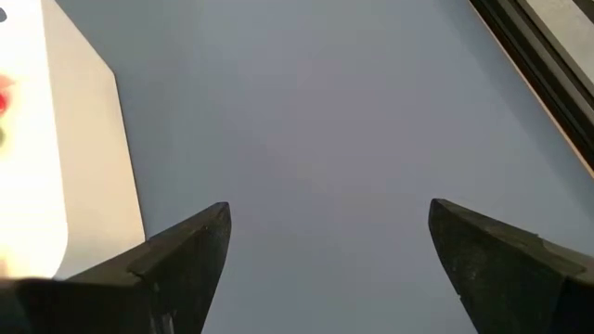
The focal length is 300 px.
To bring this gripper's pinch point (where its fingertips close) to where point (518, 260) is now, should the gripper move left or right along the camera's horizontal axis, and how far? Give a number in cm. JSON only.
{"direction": "right", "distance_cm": 4.0}

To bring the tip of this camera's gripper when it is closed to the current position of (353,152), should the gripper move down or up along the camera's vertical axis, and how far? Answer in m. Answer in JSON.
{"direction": "up", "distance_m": 0.029}

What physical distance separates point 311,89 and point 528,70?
0.559 ft

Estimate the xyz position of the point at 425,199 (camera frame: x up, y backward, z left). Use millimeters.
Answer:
(-23, -208, -89)

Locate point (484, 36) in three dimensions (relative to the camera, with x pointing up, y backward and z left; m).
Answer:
(0.109, -0.249, -0.157)

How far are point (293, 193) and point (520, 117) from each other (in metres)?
0.18

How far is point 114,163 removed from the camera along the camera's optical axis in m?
0.19

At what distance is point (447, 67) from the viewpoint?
0.24 meters

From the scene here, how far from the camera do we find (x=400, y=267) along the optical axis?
19.5 centimetres

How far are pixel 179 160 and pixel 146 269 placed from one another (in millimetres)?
174

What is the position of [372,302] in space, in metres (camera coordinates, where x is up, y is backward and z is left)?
(-0.086, -0.189, -0.048)

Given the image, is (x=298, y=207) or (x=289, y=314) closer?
(x=289, y=314)

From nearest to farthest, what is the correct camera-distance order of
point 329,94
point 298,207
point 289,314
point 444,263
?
point 444,263
point 289,314
point 298,207
point 329,94

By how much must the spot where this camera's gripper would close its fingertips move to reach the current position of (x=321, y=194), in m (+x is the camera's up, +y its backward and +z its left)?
(-0.001, -0.102, -0.007)

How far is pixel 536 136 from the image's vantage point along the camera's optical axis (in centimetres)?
21.9

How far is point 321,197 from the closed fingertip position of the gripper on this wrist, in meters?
0.10

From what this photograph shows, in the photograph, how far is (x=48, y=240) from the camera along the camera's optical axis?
0.663 feet

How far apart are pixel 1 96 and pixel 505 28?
40.7 cm

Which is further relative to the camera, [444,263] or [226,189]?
[226,189]

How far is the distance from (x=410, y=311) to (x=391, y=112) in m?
0.14

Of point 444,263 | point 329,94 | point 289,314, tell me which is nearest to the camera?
point 444,263

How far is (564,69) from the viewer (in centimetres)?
21.9

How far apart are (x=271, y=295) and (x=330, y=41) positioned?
7.98 inches

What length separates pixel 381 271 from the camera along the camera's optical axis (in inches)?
7.65

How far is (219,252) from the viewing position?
0.10 meters

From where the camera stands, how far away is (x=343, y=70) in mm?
243

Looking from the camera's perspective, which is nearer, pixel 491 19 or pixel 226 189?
pixel 226 189
